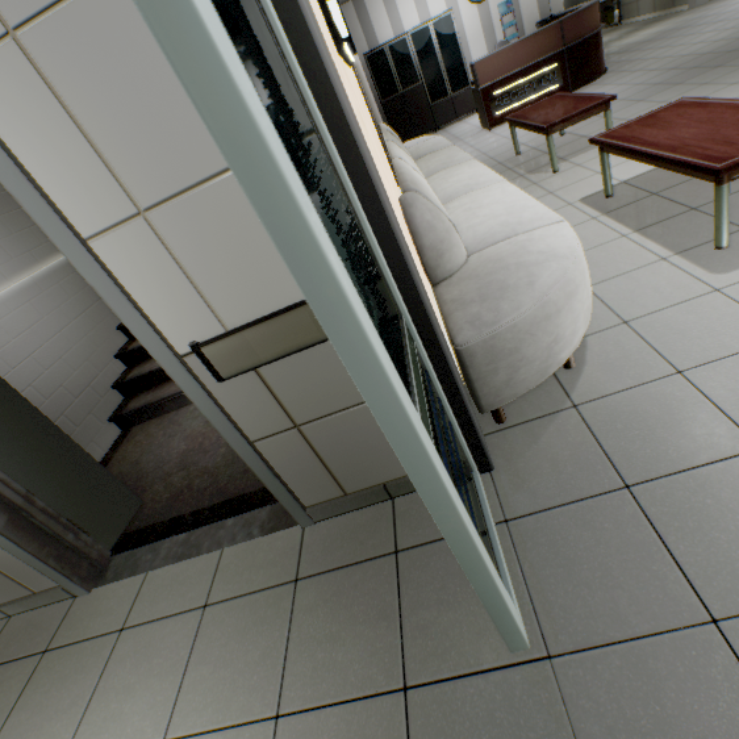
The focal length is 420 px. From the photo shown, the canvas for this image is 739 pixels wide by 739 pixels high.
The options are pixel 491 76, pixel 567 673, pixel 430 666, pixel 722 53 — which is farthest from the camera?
pixel 491 76

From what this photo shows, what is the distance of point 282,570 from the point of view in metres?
2.09

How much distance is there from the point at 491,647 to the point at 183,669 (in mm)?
1347

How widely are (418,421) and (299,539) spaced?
1.56 meters

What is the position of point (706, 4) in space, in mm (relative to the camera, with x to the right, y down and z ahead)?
(7840, -8471, 9107)

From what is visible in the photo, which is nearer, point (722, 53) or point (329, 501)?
point (329, 501)

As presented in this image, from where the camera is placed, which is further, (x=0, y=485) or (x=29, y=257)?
(x=29, y=257)

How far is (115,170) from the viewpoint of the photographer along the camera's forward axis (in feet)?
4.19

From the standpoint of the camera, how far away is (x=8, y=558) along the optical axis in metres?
2.40

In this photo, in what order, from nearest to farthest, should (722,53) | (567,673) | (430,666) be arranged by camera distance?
(567,673), (430,666), (722,53)

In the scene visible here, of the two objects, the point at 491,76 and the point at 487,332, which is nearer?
the point at 487,332

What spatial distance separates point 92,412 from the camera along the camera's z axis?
12.9 feet

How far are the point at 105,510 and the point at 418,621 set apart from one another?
2.20 m

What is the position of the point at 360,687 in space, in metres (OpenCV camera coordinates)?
(-0.03, 1.13, 1.55)

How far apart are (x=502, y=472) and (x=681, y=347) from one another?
1127 mm

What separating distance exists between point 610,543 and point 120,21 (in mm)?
2219

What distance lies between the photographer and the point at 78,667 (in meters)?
2.18

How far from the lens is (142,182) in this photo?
130 centimetres

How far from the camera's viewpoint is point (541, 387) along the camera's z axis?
2.27 meters

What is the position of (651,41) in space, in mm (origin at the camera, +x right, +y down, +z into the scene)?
(5983, -6948, 8384)

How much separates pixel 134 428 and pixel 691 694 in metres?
4.26

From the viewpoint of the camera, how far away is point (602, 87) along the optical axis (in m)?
6.98

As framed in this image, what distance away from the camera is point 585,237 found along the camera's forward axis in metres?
3.30
